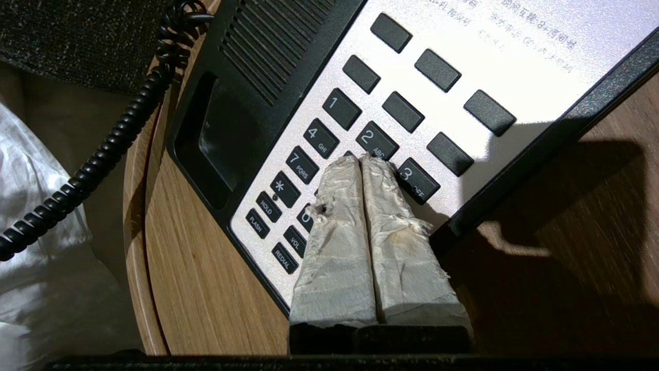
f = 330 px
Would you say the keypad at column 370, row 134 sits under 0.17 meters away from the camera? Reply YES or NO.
YES.
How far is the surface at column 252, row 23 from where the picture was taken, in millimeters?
147 millimeters.
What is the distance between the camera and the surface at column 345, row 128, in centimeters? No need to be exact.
13 centimeters.
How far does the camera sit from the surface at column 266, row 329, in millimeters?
209 millimeters.
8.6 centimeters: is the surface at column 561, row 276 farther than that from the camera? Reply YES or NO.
YES.
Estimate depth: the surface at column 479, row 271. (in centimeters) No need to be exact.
15 centimeters.
